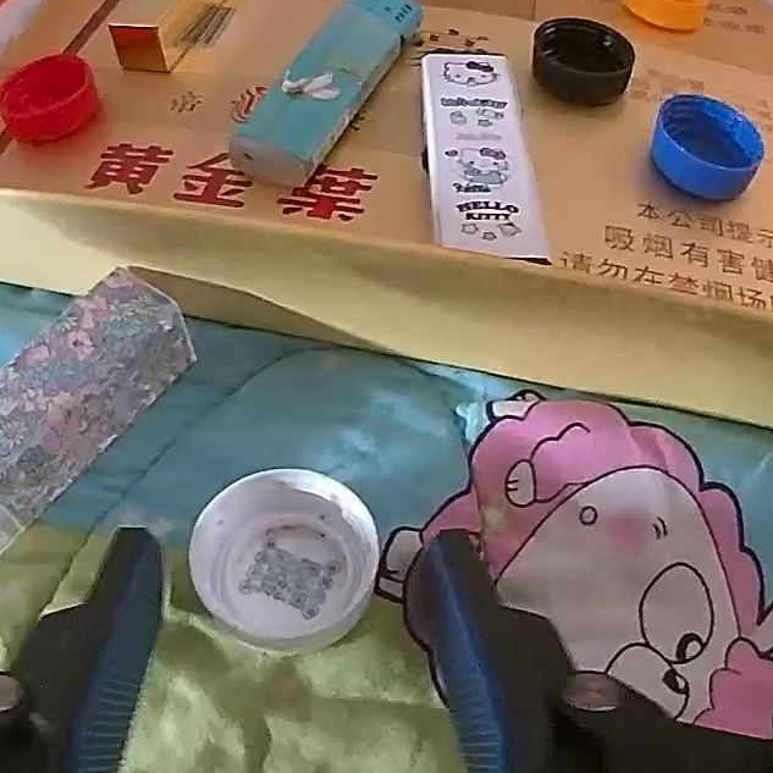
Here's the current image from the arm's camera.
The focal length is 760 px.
Is it accurate to tell a viewer of this photo that the red cap at (51, 98) sits on the right side of the white cap at (282, 550)? -> no
If the red cap at (51, 98) tows the white cap at (282, 550) behind it, which way is the pair heading in the image, left or right? -> left
